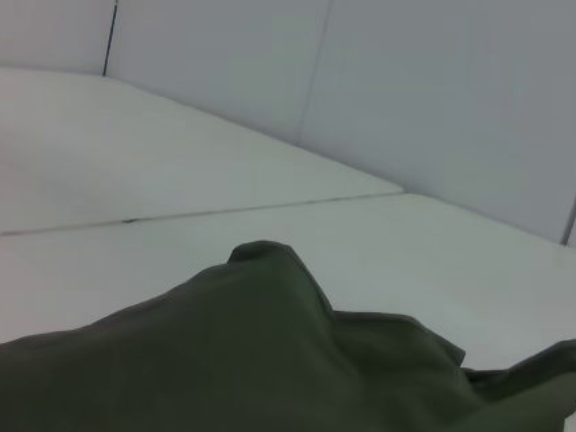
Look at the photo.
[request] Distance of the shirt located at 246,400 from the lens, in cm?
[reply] 39.3 cm
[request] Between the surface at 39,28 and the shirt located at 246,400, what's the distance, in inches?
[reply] 35.7 in
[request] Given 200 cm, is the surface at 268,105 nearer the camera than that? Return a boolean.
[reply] true
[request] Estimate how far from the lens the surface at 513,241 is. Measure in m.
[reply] 0.878 m
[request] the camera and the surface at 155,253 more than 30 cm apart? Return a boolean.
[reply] true
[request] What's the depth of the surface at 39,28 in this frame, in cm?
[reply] 115.7 cm
